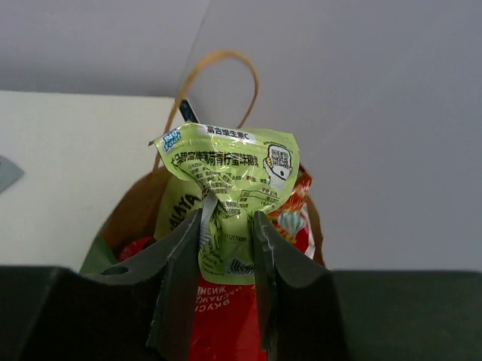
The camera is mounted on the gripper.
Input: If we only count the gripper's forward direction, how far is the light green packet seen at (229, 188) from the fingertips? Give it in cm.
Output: 0.7 centimeters
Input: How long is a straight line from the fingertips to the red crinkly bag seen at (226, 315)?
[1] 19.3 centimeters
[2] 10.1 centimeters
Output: 2
